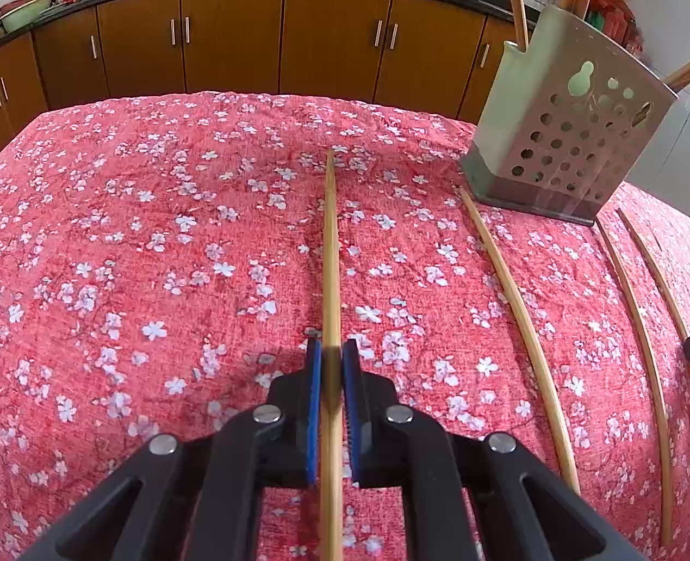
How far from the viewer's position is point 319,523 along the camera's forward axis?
9.2 cm

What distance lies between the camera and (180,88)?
105.7 centimetres

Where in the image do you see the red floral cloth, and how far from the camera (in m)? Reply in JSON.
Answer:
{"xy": [114, 267], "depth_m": 0.138}

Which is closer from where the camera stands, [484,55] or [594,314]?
[594,314]

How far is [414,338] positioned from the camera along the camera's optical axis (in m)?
0.143

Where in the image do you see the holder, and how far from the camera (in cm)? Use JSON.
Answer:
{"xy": [571, 131], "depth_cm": 16.2}

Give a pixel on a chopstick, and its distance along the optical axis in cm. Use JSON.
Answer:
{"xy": [330, 251], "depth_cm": 16.0}

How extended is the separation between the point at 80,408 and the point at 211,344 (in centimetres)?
6.6

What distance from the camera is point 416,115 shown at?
11.27 inches

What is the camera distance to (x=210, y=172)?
0.192m

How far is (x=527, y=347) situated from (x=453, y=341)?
4.2 centimetres

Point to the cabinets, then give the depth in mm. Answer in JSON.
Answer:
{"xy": [229, 39], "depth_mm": 931}

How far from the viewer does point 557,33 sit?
0.112 m

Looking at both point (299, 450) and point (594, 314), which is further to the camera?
point (594, 314)

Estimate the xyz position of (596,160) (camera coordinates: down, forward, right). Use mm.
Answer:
(-83, 178, 182)

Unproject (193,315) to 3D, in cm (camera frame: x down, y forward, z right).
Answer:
(1.5, 13.2, -6.4)

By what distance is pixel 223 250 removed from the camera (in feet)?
0.513

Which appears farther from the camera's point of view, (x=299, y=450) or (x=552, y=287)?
(x=552, y=287)

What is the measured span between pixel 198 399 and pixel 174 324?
35 millimetres

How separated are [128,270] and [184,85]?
1.301 metres

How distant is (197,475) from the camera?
6.4 centimetres
